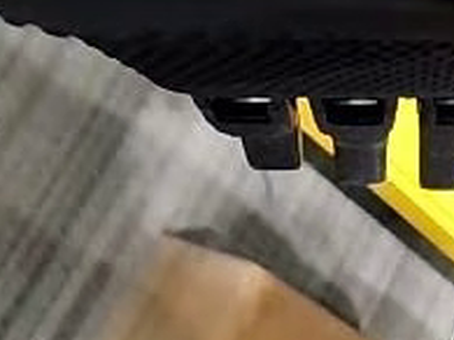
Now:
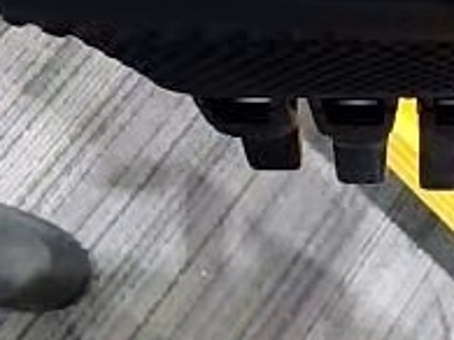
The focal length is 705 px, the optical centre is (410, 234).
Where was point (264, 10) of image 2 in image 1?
on the gripper
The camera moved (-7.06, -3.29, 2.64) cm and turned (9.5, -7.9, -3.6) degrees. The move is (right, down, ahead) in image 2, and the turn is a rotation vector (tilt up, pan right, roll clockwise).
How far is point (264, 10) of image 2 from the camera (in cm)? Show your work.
In image 1: it moves with the camera, so can't triangulate
Estimated depth ≈ 6.0 cm
